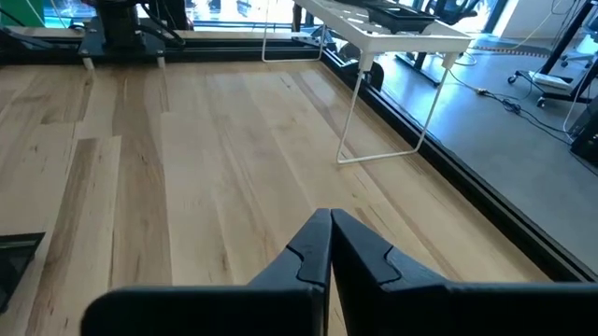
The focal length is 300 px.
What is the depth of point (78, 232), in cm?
25.1
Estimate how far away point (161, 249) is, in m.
0.25
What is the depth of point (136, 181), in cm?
30.6
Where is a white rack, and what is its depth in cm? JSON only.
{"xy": [434, 36], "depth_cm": 30.0}
